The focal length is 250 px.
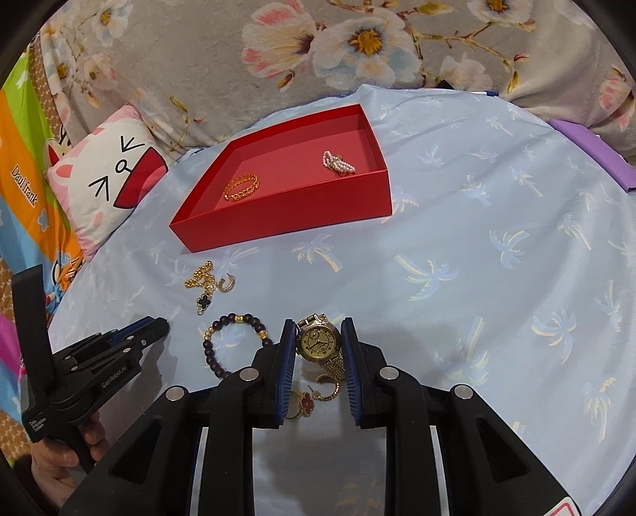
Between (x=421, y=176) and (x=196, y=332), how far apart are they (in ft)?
0.926

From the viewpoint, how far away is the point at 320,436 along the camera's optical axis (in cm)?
12.0

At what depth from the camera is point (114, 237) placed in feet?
1.453

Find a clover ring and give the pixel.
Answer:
(305, 401)

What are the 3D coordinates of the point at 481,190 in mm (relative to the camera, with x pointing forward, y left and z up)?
(206, -168, 79)

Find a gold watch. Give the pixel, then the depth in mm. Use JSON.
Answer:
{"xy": [318, 342], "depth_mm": 114}

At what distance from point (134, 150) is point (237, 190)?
0.425m

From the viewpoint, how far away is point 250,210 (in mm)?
223

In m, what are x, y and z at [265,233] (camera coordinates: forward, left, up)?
(0.247, 0.055, 0.034)

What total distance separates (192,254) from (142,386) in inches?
6.62

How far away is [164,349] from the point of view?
19.2cm

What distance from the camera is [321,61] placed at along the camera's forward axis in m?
0.379

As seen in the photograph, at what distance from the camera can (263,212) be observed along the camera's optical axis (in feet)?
0.739

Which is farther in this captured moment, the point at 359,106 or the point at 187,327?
the point at 359,106

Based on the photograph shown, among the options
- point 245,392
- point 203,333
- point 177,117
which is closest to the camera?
point 245,392

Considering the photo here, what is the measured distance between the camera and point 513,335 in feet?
0.389

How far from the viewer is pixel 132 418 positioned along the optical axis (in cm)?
14.6

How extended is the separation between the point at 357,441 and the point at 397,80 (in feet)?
1.948

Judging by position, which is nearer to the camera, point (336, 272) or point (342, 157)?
point (336, 272)
